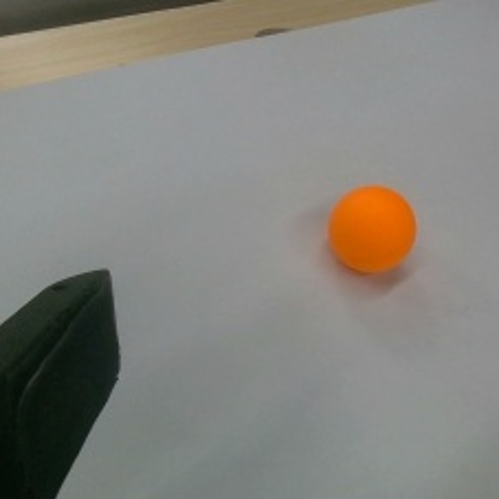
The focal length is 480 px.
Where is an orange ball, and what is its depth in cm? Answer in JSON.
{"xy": [372, 223], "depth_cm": 20.3}
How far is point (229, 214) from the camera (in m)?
0.24
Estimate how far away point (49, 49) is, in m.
0.34
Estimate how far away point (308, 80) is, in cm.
32.5
